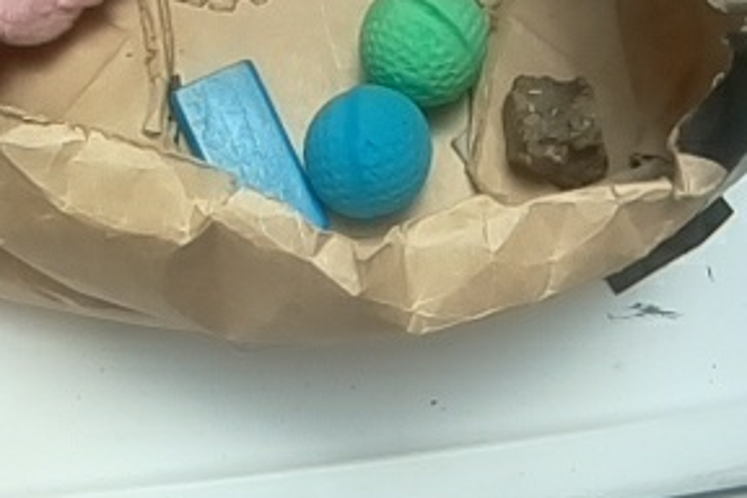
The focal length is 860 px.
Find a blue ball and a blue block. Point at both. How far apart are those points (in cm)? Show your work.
Blue ball: at (372, 156), depth ≈ 26.8 cm
Blue block: at (247, 141), depth ≈ 28.2 cm
Offset in the image plane ≈ 4.0 cm
Depth offset = 28.2 − 26.8 = 1.4 cm
Total distance = √(offset in the image plane² + depth offset²) = √(4.0² + 1.4²) = 4.2 cm
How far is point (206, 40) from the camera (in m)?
0.297
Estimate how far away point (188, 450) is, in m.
0.299
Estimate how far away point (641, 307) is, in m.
0.301
